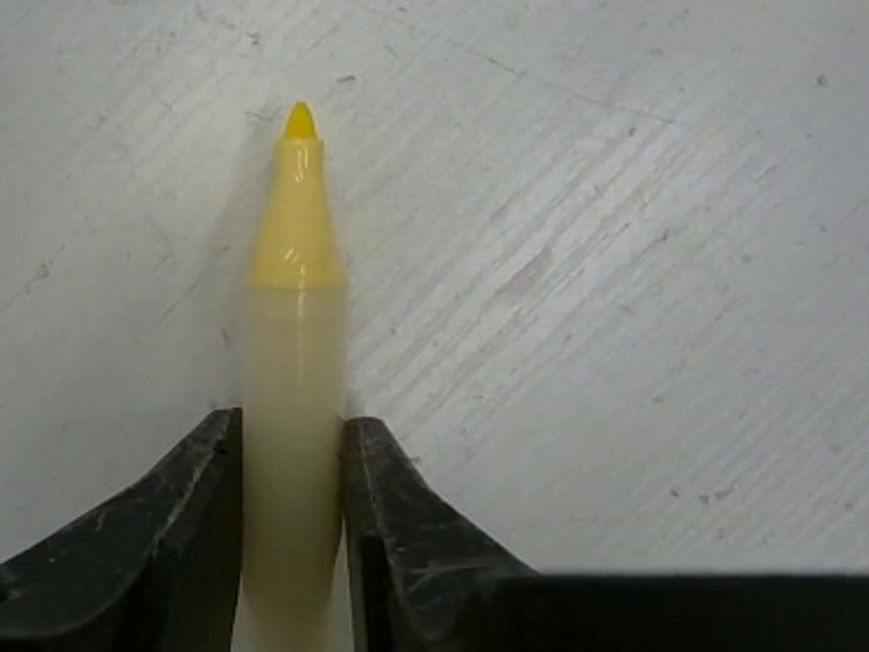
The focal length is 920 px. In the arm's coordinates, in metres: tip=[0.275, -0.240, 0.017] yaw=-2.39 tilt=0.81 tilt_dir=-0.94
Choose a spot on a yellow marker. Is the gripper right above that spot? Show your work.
Yellow marker: at (299, 285)
Where the gripper would land: (292, 437)
Offset right in the image ≈ -0.001 m
Offset up in the image ≈ 0.025 m
Image right, in the arm's axes = (cos(yaw), sin(yaw)) = (cos(-2.39), sin(-2.39)) = (-0.731, -0.683)
Image up, in the arm's axes = (-sin(yaw), cos(yaw)) = (0.683, -0.731)
Move = offset right × image right + offset up × image up = -0.001 × (-0.731, -0.683) + 0.025 × (0.683, -0.731) = (0.018, -0.018) m
Target = tip + move = (0.275, -0.240) + (0.018, -0.018) = (0.293, -0.258) m
Length of the move = √(0.018² + (-0.018)²) = 0.025 m
Lined up (within 0.02 m)? 0.025 ≥ 0.02, so no
